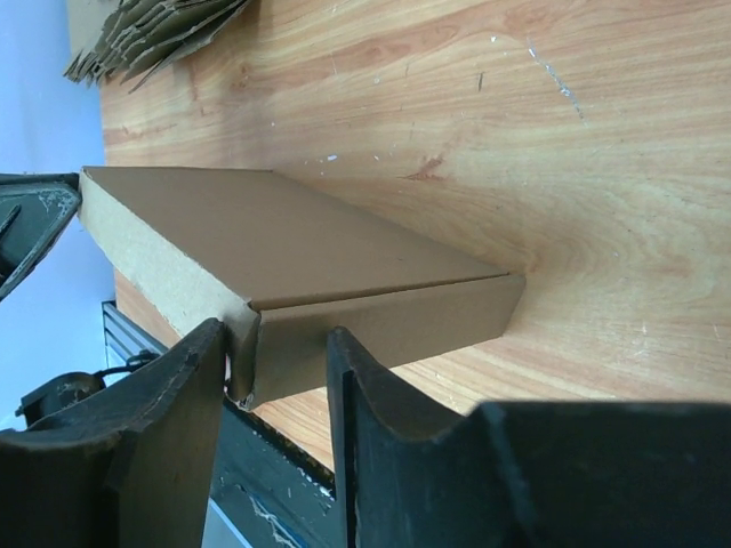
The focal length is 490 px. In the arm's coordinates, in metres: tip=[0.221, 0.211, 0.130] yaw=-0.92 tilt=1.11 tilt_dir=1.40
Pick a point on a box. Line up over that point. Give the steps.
Box: at (241, 250)
Where the gripper would land: (276, 330)
Error right in the picture: about -0.037 m
Error up in the picture: about 0.021 m
Picture right, in the arm's axes = (cos(yaw), sin(yaw)) = (cos(-0.92), sin(-0.92)) = (0.606, -0.796)
Picture up, in the arm's axes = (-sin(yaw), cos(yaw)) = (0.796, 0.606)
Move = error right * picture right + error up * picture up = -0.037 * (0.606, -0.796) + 0.021 * (0.796, 0.606) = (-0.006, 0.042) m
Target = tip + move = (0.221, 0.211) + (-0.006, 0.042) = (0.215, 0.253) m
Length of the move = sqrt((-0.006)^2 + 0.042^2) = 0.042 m
Lined up before moving (within 0.02 m)? 0.042 >= 0.02, so no
